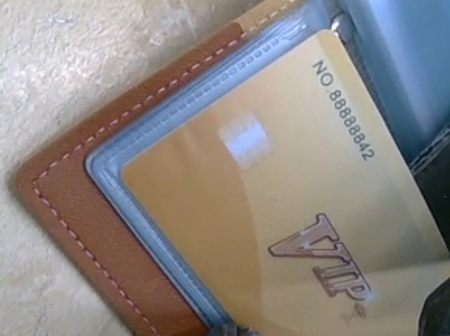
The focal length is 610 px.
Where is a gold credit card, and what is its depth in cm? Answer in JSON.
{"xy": [282, 192], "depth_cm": 13.2}
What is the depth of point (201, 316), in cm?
13.9
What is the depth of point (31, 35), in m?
0.122
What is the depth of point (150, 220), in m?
0.127
